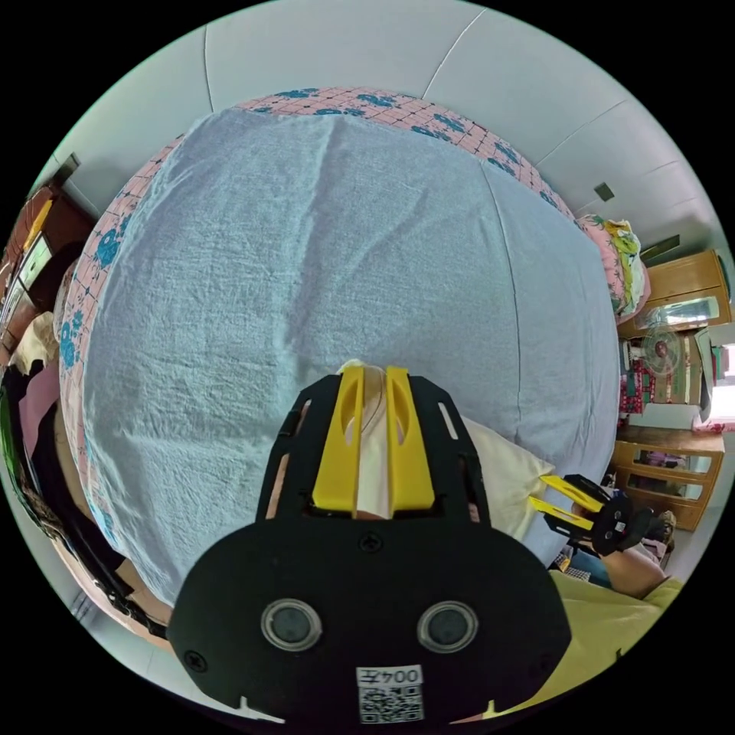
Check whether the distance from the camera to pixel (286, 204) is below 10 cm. No
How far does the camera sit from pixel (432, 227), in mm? 302 mm
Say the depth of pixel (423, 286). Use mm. 293 mm
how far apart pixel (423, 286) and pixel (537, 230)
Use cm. 44.2 cm
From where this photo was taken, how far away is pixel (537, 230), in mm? 381 mm
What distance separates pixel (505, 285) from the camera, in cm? 33.4 cm
